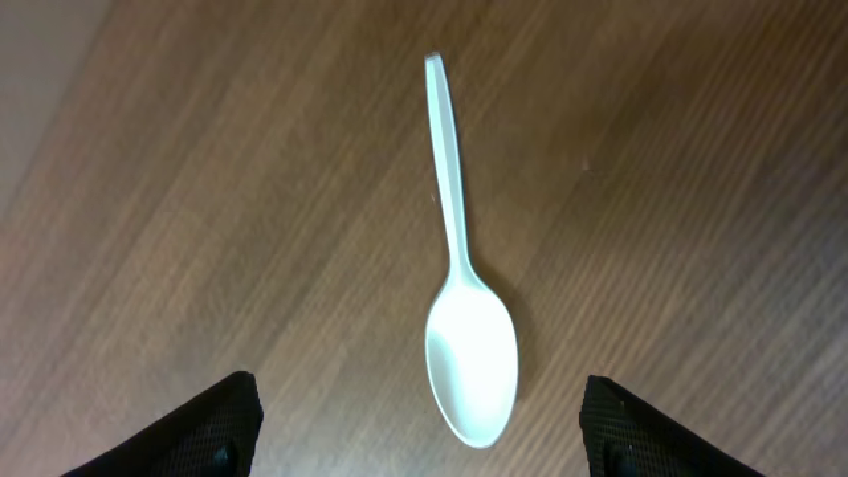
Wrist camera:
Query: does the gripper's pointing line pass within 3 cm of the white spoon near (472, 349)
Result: No.
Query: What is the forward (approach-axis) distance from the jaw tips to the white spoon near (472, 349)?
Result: About 67 mm.
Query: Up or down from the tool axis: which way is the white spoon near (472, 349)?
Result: Down.
